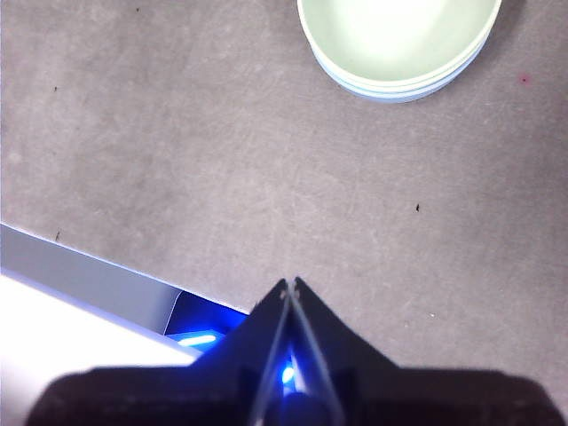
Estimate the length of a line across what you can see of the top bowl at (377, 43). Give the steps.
Real size ≈ 11.2 cm
Edge pixels: (310, 43), (479, 43)
Size in pixels = 479 − 310 = 169 px
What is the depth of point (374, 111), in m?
0.35
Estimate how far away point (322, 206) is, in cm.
35.0
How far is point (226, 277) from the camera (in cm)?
36.1
